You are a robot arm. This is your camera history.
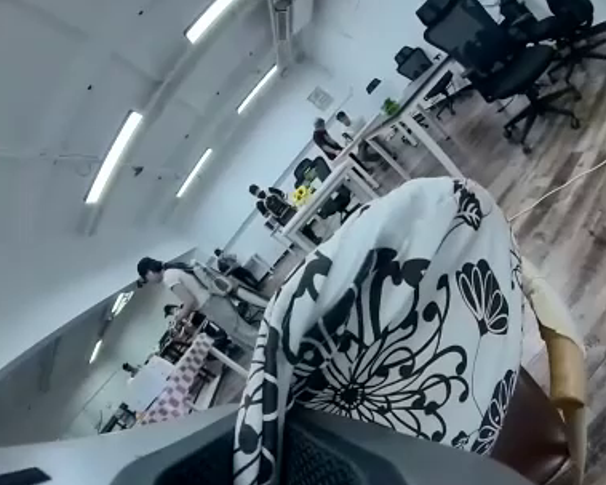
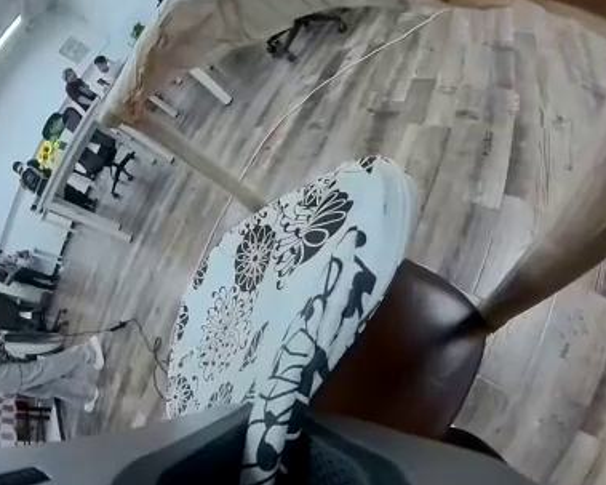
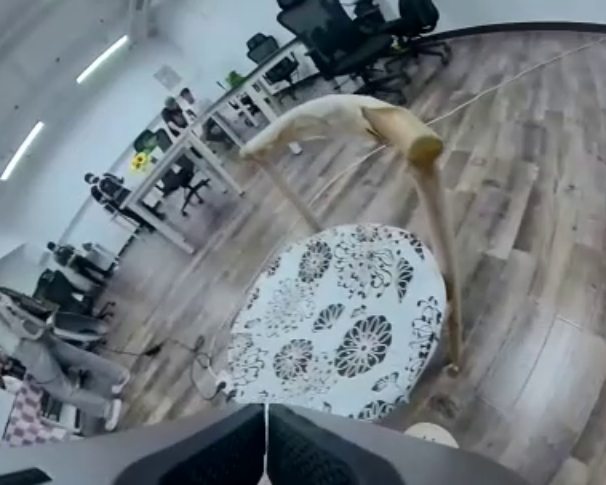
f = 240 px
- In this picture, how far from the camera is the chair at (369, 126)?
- around 26 centimetres
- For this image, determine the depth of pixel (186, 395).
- around 104 centimetres
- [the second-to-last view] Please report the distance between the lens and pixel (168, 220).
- around 147 centimetres
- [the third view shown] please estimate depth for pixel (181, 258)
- around 228 centimetres
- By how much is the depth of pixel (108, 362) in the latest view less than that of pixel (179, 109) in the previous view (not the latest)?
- 99 centimetres
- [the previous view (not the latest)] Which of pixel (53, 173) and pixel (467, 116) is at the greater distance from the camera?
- pixel (53, 173)
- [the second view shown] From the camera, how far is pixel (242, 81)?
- around 177 centimetres
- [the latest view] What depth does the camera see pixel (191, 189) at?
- around 318 centimetres
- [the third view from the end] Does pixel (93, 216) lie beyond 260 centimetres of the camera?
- yes
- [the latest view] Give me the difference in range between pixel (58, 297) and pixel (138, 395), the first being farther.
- around 92 centimetres
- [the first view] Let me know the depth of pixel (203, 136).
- around 520 centimetres
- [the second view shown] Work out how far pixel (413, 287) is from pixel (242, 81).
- around 211 centimetres
